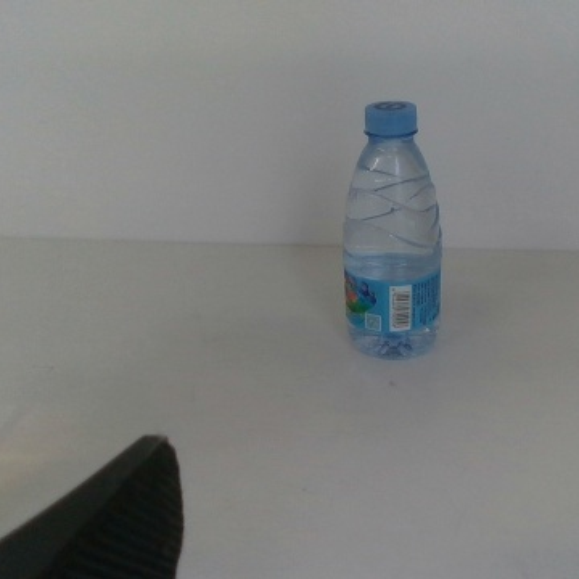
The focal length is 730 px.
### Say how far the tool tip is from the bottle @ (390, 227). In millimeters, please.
343mm

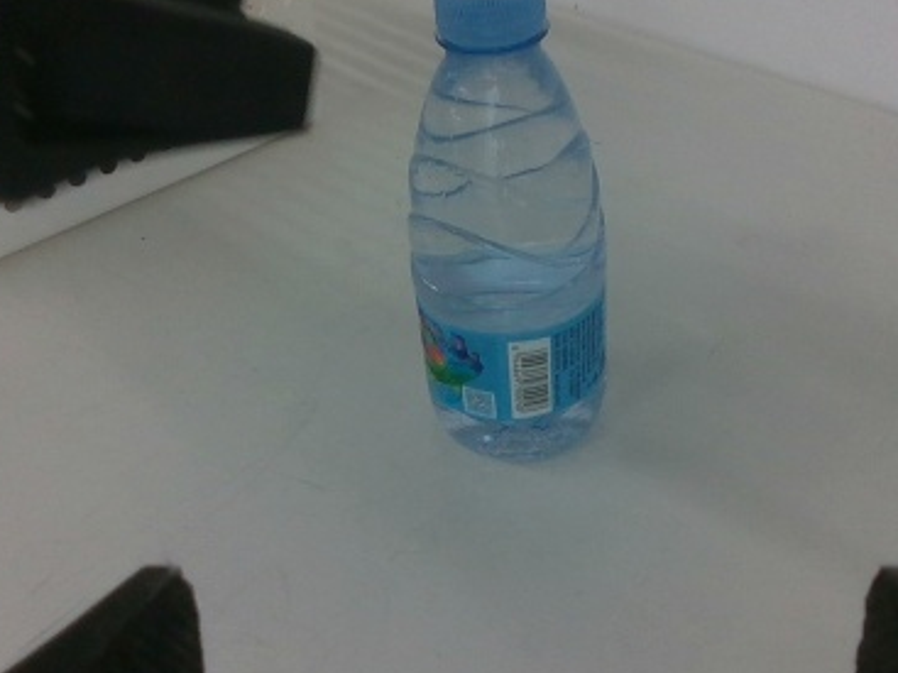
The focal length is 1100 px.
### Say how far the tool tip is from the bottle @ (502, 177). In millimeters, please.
211mm

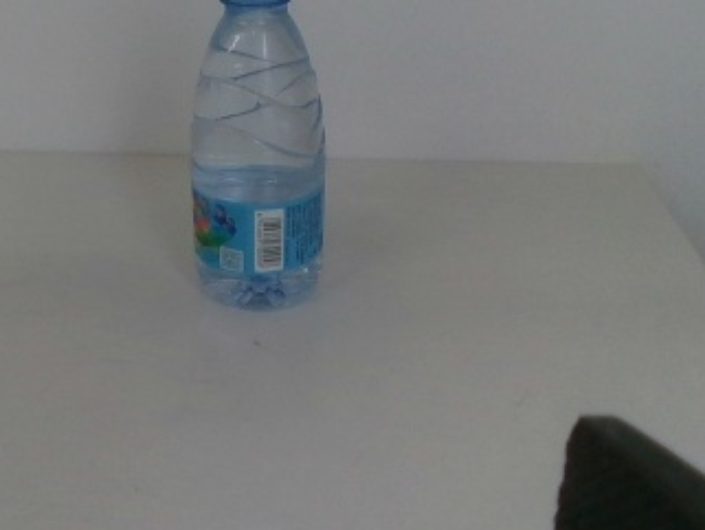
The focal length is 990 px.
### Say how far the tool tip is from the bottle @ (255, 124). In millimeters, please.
342mm

